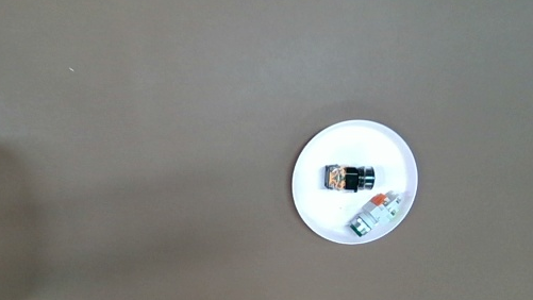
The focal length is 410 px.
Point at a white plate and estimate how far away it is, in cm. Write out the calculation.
Location: (355, 142)
Edge pixels: (293, 182), (417, 182)
Size in the image = 417 − 293 = 124 px
Physical size ≈ 18.7 cm
Distance = focal length × physical size ÷ size in the image = 410 × 18.7 ÷ 124 = 61.8 cm
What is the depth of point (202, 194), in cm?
62.6
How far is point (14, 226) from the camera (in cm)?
63.4
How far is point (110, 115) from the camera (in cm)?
60.4
